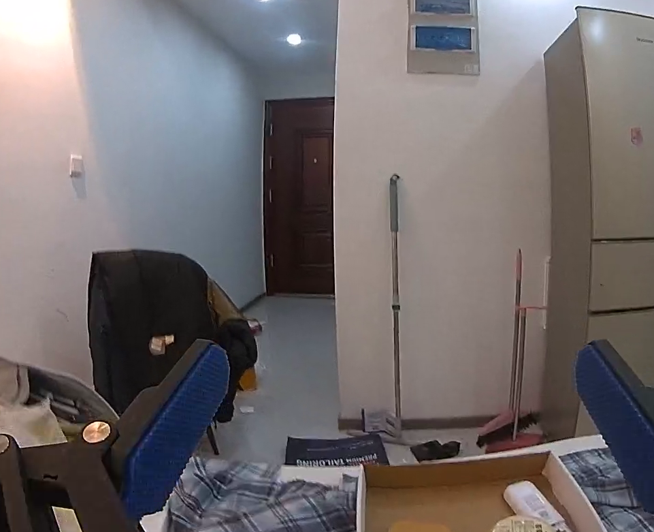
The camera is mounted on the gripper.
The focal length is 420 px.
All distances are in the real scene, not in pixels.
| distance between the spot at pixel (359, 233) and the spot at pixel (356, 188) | 19 centimeters |
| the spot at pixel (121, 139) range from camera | 209 centimeters |
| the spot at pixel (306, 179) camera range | 438 centimeters |
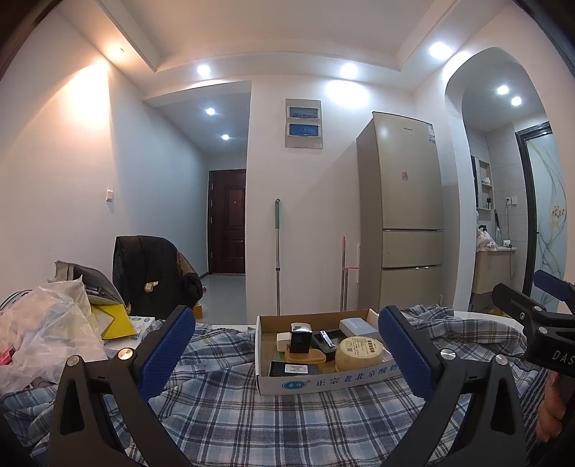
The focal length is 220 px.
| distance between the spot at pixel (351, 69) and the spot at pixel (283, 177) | 128 centimeters |
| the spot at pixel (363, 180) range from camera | 160 centimeters |
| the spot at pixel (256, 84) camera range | 169 centimeters |
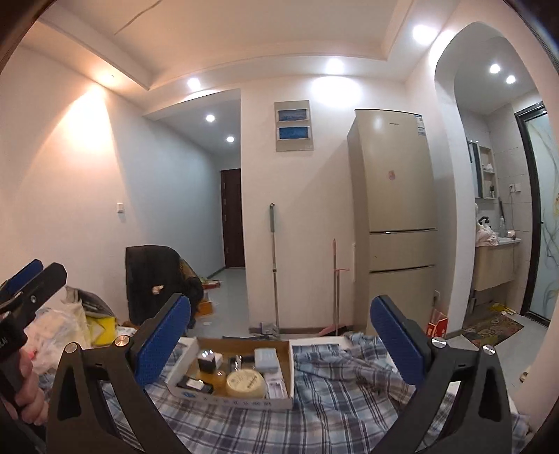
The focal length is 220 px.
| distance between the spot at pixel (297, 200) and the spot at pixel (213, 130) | 212 centimeters |
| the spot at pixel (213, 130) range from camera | 294 centimeters |
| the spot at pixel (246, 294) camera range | 295 centimeters |
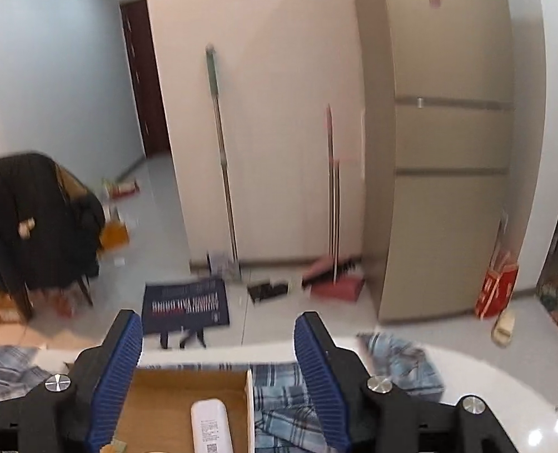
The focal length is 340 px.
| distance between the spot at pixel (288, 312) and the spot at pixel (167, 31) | 142 centimeters |
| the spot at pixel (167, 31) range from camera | 132 centimeters |
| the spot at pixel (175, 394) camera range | 36 centimeters |
